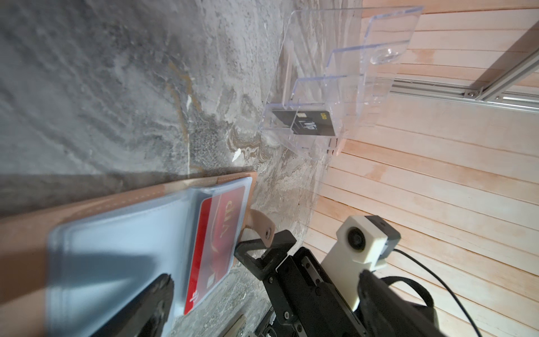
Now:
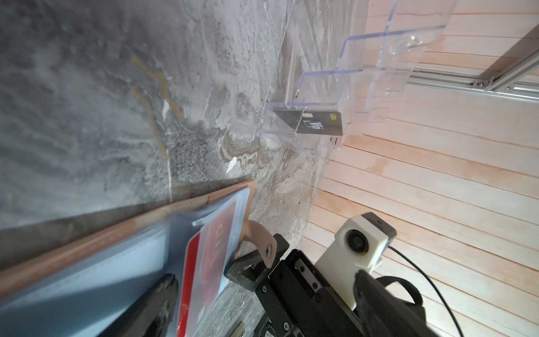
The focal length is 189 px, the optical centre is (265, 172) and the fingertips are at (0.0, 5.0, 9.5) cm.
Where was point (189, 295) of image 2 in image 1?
[200, 260]
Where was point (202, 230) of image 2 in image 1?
[214, 198]
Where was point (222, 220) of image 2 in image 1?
[231, 198]
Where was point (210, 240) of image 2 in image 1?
[220, 211]
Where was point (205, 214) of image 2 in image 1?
[215, 187]
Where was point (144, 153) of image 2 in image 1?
[172, 134]
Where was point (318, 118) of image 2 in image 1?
[311, 118]
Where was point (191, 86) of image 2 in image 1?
[207, 86]
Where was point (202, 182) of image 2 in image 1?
[212, 166]
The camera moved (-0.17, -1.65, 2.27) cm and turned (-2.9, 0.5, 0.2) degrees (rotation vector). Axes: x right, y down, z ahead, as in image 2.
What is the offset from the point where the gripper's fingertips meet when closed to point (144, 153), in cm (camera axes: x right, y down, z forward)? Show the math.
Same point in image 1: (172, 134)
Lens distortion: small, but non-square pixels can throw off triangulation
Depth: about 7.6 cm
Right of the camera = (x - centre x) * depth / focal length = (144 - 265) * 7.6 / 189 = -4.9 cm
Down from the camera = (y - centre y) * depth / focal length = (153 - 172) * 7.6 / 189 = -0.8 cm
Offset = (right, down, depth) - fingertips = (-4.9, -0.8, 7.6) - (0.0, 5.0, 9.5) = (-4.9, -5.8, -1.9) cm
Between the fingers? no
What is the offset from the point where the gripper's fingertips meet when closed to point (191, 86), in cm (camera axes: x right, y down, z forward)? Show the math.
Same point in image 1: (207, 86)
Lens distortion: small
Corrected for the turn = (207, 86) rotated by (2.9, -0.5, -0.2) degrees = (203, 74)
Shift in x = 203 - 191 = 12 px
Pixels from centre = 203 - 265 = -62 px
Depth = (focal length * move right - pixels from centre * move ahead) / shift = (189 * (-0.17) - (-62) * 2.27) / 12 = (-32.13 - (-140.74)) / 12 = 108.61 / 12 = 9.1 cm
Right of the camera: about -3.6 cm
Down from the camera: about -3.9 cm
Offset = (right, down, depth) - fingertips = (-3.6, -3.9, 9.1) - (0.0, 5.0, 9.5) = (-3.6, -8.9, -0.4) cm
Between the fingers? no
